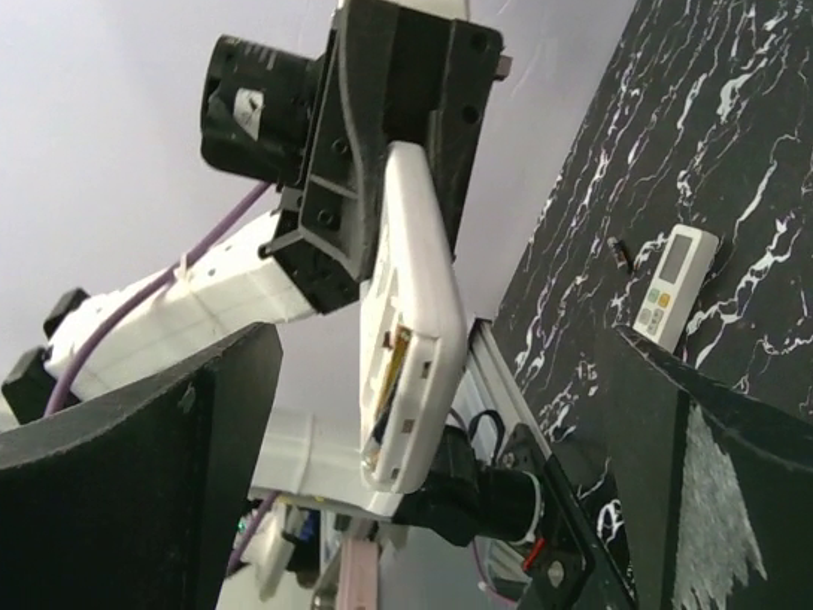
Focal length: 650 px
<question>Distance of the white remote near [692, 245] from the lens?</question>
<answer>48.7 centimeters</answer>
<question>Is the white remote near [692, 245] on the gripper's right or left side?</question>
<answer>Right</answer>
